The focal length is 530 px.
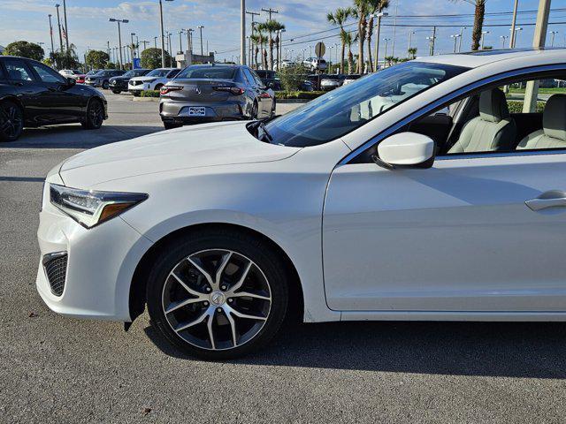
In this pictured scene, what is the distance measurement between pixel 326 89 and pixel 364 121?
31.9 metres

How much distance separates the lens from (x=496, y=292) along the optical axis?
272 centimetres

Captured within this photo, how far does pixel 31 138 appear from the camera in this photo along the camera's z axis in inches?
435

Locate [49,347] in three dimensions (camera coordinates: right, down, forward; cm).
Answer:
(-131, 76, 294)

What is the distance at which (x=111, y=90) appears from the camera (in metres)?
34.8

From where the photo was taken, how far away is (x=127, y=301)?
270 centimetres

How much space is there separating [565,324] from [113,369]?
276 cm

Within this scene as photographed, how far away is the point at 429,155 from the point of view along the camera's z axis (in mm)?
2494

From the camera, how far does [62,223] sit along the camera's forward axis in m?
2.75

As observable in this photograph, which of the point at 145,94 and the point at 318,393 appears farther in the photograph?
the point at 145,94

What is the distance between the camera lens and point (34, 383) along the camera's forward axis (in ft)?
8.57

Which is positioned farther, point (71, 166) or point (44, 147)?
point (44, 147)

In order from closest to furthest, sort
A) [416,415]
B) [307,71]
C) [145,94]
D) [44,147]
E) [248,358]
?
[416,415], [248,358], [44,147], [145,94], [307,71]

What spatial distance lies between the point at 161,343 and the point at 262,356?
60 centimetres

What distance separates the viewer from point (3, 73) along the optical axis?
10125mm

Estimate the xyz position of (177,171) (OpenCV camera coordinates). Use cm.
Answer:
(-53, -20, 266)

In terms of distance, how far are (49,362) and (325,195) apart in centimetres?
171

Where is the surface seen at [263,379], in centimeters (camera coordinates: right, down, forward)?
(-10, 86, 270)

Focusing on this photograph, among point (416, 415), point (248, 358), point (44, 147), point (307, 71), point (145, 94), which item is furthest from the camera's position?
point (307, 71)

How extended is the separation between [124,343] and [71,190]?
92 cm

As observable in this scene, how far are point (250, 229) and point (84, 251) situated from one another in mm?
835

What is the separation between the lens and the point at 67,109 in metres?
11.5

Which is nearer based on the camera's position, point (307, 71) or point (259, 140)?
point (259, 140)
